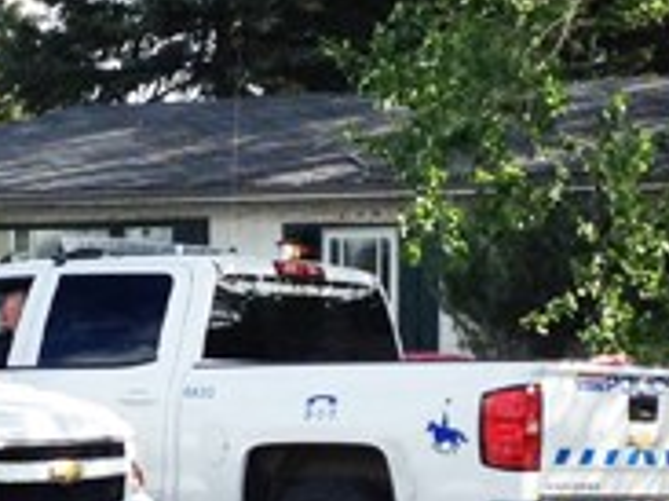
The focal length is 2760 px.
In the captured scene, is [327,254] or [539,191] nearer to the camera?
[539,191]

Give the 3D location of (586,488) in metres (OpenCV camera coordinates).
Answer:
(1.15, 1.09, 12.78)

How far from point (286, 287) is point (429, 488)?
2051 mm

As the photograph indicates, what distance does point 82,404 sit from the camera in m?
12.6

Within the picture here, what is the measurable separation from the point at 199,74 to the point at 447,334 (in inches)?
794

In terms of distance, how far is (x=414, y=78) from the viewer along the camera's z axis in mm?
14542

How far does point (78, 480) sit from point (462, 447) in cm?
180

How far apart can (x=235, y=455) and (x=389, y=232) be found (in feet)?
35.1

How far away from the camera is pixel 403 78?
1460 centimetres

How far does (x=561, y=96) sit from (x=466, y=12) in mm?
676

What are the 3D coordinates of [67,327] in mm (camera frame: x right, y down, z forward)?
(-1392, 400, 14376)

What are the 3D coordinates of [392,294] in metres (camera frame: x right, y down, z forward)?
(0.51, 0.38, 24.22)

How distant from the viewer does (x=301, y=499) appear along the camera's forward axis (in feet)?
43.5

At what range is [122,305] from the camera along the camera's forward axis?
14.3 m

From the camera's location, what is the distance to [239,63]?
43.1 meters

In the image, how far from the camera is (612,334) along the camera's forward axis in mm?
14796

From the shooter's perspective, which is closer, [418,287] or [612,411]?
[612,411]

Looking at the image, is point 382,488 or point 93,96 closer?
point 382,488

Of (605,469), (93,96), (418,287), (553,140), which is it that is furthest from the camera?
(93,96)

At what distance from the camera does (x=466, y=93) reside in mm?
14450

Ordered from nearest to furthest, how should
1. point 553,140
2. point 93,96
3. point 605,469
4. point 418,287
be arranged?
point 605,469, point 553,140, point 418,287, point 93,96

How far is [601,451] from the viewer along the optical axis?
12871 mm

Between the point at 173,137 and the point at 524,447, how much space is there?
1550cm
